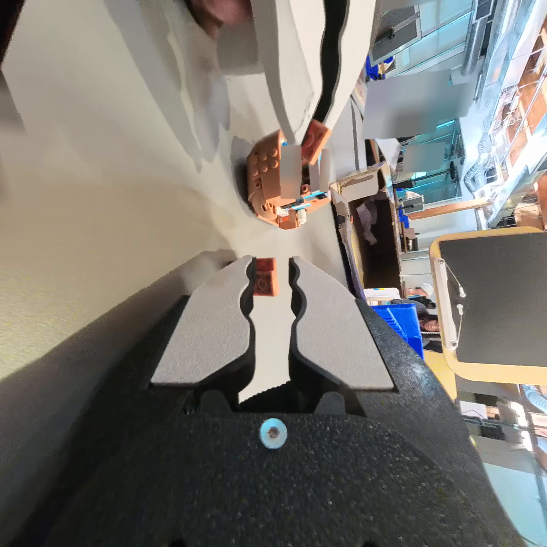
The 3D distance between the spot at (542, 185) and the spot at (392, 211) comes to 243in.
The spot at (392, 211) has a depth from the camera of 17in.
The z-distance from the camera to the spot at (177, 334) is 3in.
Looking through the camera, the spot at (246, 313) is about 4in away.
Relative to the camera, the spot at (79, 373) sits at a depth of 3in.
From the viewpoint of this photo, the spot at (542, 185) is 165in away.
